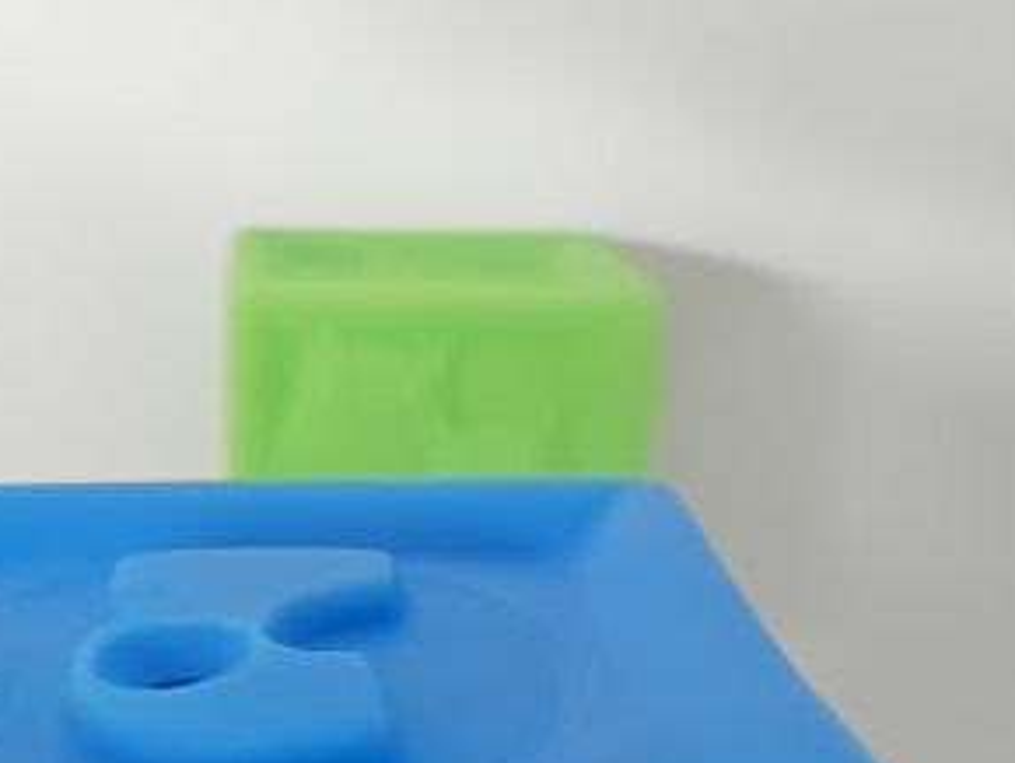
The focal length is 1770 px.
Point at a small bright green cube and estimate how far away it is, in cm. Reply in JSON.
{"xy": [390, 351], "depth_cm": 21.7}
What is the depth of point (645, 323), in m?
0.216
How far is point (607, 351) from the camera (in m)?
0.217
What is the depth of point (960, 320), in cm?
26.7
